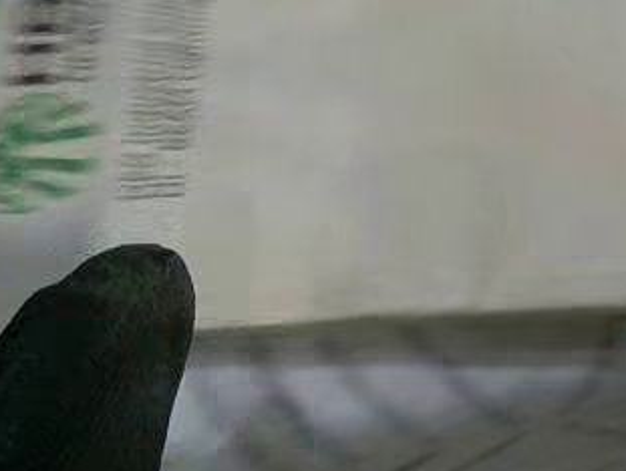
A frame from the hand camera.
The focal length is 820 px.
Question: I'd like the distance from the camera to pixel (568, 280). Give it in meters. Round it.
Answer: about 0.14 meters

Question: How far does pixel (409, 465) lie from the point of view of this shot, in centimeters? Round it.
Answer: about 16 centimeters

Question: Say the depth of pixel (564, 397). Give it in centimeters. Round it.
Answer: about 14 centimeters

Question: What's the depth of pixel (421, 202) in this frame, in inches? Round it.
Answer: about 6 inches

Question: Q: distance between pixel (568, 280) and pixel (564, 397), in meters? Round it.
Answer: about 0.02 meters

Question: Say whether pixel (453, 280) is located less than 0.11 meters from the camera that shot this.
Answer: no

